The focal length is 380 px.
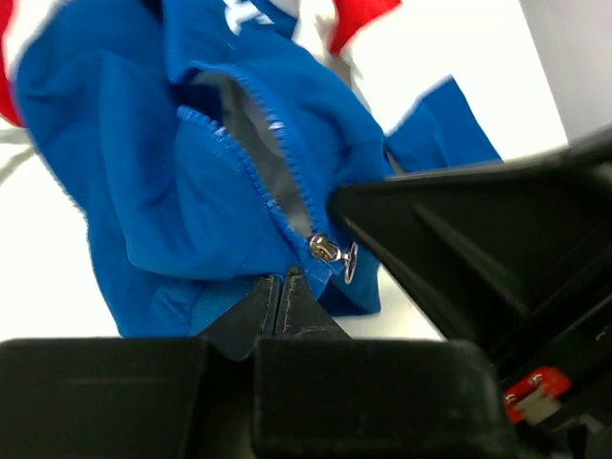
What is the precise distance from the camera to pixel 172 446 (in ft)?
0.11

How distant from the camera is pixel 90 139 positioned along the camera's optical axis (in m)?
0.23

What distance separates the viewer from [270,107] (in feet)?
0.47

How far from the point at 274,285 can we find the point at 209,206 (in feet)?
0.16

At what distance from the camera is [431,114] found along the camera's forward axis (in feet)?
1.25

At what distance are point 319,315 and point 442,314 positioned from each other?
0.06 metres

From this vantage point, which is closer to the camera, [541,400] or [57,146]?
[541,400]

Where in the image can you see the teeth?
(239, 143)

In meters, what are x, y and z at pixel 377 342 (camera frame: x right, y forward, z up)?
(0.007, 0.034, -0.010)

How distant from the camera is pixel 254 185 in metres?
0.14

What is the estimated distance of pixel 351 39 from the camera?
11.32 inches

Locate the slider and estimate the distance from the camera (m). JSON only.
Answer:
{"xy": [323, 248], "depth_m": 0.146}

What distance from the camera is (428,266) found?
13.2 centimetres

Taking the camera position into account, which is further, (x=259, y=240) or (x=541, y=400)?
(x=259, y=240)

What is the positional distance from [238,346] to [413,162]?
0.967ft

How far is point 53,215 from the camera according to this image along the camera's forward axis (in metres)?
0.25

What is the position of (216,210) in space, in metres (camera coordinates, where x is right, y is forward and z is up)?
(-0.032, 0.146, 0.009)

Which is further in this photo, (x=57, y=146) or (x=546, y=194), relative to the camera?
(x=57, y=146)
